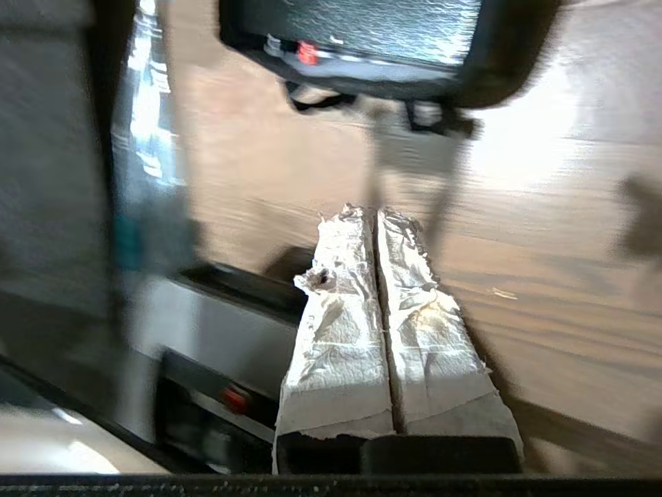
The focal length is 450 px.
Estimate the distance from the camera to the bag at (509, 62). Report lengths in centimeters. Roughly is fine.
Answer: 44
Say whether point (348, 65) is located less than 100 cm from the camera that shot this. Reply YES or NO.
Answer: YES
please estimate depth for point (547, 398)
Report lengths in centimeters. Roughly is fine.
Answer: 57
Find the depth of point (649, 402). Report lengths in centimeters. Roughly is fine.
Answer: 51
